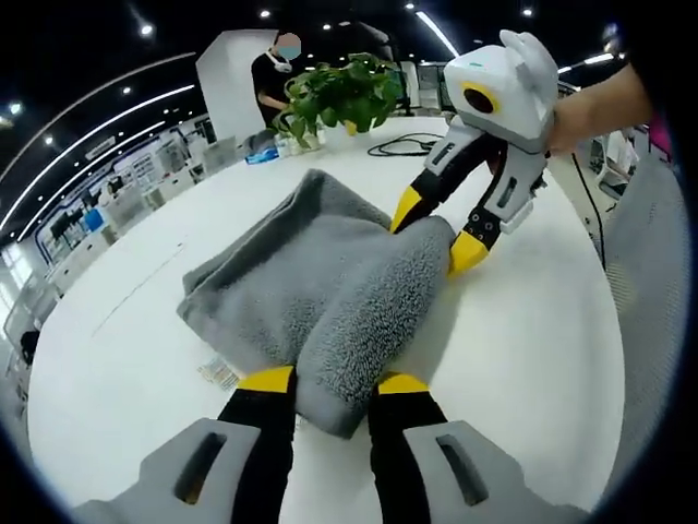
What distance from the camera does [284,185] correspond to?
45.2 centimetres

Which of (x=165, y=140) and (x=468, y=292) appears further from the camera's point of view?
(x=165, y=140)

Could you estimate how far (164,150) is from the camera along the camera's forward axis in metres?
2.203

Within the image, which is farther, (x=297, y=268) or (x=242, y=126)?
(x=242, y=126)

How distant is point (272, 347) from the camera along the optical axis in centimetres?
12.1

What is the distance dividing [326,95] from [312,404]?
0.635 m

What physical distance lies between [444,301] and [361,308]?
0.082 m

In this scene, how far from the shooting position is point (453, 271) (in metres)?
0.160

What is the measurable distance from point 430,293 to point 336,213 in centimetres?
11.6

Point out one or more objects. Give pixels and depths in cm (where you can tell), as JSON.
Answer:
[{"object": "black cable", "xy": [398, 144]}, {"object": "white round table", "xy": [524, 360], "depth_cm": 10.7}, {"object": "grey terry towel", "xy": [315, 284], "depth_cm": 15.1}, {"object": "small paper tag", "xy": [216, 374], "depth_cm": 14.1}, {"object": "standing person", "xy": [278, 71], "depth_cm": 115.7}, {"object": "potted green plant", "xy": [338, 98], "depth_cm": 48.3}]

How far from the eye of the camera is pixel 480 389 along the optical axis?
0.104 meters

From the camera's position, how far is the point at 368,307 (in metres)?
0.114

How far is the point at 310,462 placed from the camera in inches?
3.56

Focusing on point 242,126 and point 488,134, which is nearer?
point 488,134

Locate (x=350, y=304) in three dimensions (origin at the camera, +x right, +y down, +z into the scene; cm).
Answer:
(0.4, 1.9, 11.7)

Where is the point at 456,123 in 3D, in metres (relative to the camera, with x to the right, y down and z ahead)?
(0.101, -0.126, 0.159)

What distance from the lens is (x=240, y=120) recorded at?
101.15 inches

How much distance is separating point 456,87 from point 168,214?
2.478 ft
